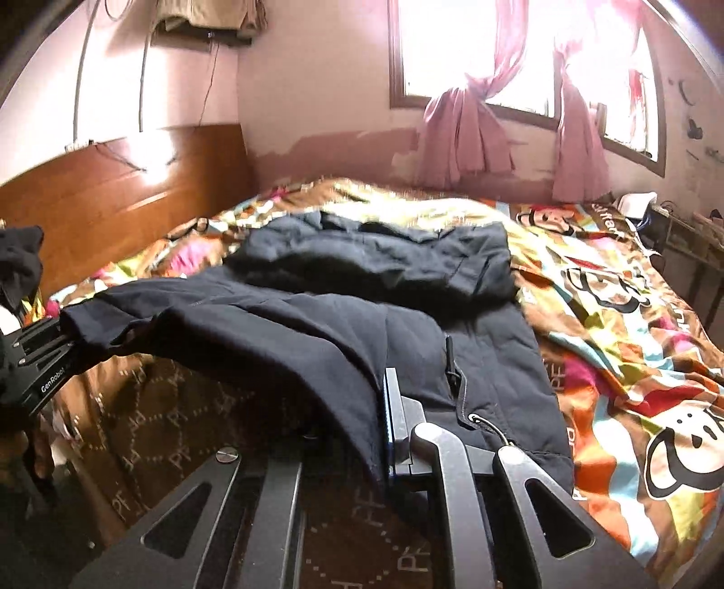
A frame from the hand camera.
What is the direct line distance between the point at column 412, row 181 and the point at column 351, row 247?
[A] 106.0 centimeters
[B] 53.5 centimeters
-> A
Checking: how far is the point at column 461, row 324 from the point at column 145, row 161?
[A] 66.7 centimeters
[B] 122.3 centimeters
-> B
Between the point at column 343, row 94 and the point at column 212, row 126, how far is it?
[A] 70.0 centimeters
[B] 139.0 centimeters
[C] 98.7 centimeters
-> A
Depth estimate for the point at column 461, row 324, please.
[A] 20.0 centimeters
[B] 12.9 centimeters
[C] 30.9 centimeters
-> C
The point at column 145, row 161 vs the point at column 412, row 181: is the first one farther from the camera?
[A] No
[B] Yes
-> A
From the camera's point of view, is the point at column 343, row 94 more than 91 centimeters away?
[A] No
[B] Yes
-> B
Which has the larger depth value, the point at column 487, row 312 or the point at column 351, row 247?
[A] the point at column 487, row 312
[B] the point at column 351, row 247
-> B
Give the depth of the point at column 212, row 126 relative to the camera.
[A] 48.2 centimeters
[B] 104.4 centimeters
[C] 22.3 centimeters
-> B
